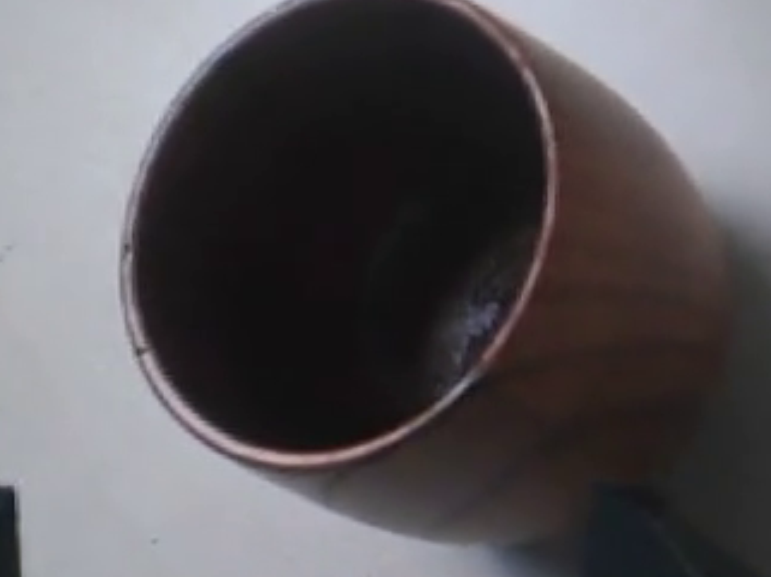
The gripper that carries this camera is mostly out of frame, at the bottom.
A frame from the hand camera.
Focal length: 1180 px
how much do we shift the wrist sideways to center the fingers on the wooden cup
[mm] Right 22 millimetres
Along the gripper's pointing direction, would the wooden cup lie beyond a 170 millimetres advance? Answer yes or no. No
